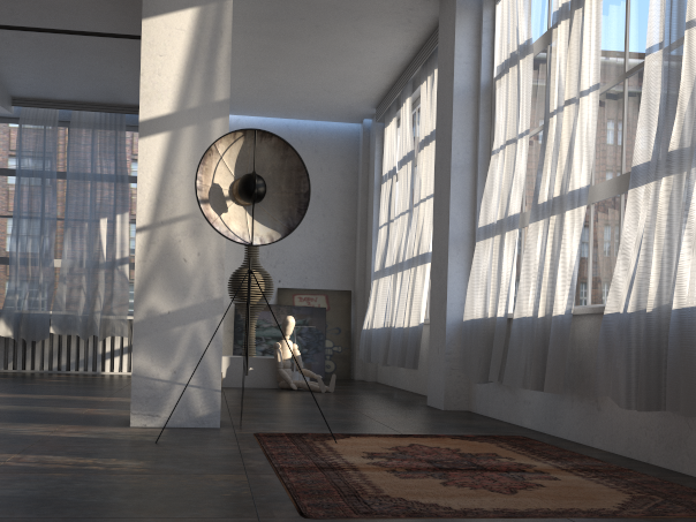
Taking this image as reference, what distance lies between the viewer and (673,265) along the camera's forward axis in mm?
4914

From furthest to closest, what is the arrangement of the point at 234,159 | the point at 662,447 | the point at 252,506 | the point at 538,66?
1. the point at 538,66
2. the point at 234,159
3. the point at 662,447
4. the point at 252,506

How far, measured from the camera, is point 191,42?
6997mm

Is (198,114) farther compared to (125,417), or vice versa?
(125,417)

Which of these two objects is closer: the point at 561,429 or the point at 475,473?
the point at 475,473

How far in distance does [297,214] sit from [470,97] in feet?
11.2

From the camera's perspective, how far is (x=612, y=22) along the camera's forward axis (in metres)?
6.57

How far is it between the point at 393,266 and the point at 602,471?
8140mm

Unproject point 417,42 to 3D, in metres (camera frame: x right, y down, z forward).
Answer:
(0.78, -2.44, 11.64)

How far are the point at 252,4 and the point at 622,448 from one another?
660 centimetres

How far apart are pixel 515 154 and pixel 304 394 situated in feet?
13.6

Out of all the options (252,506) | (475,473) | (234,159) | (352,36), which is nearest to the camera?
(252,506)

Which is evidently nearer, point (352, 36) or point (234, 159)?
point (234, 159)

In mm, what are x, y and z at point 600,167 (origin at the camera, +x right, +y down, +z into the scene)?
(1641, -604, 6617)

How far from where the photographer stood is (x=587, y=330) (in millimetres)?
6375

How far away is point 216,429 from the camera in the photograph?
6.73 metres

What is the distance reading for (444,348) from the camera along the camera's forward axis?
9.25m

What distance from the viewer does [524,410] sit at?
7.54 m

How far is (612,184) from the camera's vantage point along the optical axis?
6376 mm

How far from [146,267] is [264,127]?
30.9ft

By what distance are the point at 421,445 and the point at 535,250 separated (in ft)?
6.11

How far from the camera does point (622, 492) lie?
4.20 metres

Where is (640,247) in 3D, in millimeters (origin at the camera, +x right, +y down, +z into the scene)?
(1524, -73, 5280)
